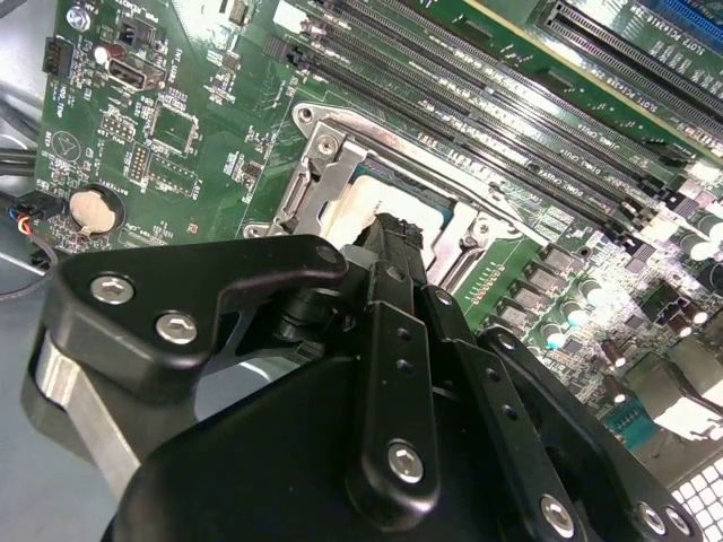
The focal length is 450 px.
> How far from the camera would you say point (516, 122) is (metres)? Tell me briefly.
It's roughly 0.162 m from the lens.
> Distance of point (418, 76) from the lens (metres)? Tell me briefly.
Point (418, 76) sits about 0.158 m away.
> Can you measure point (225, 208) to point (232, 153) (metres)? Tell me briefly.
0.025 m
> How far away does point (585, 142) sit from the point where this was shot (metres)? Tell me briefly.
Roughly 0.163 m from the viewpoint.
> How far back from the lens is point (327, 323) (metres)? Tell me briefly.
That's 0.110 m.
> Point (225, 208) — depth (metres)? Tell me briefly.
It's roughly 0.191 m from the lens.
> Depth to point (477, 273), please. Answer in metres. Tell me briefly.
It's 0.195 m away.
